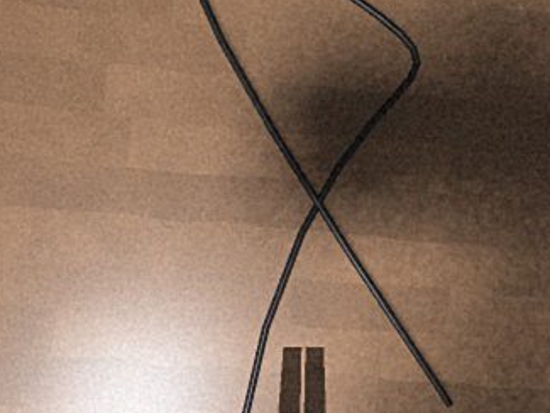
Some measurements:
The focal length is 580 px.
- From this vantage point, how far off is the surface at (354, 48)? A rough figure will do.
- Approximately 22 cm.
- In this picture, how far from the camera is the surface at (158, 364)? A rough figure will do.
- Approximately 23 cm.
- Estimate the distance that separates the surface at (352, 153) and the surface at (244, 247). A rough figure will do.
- Approximately 6 cm.
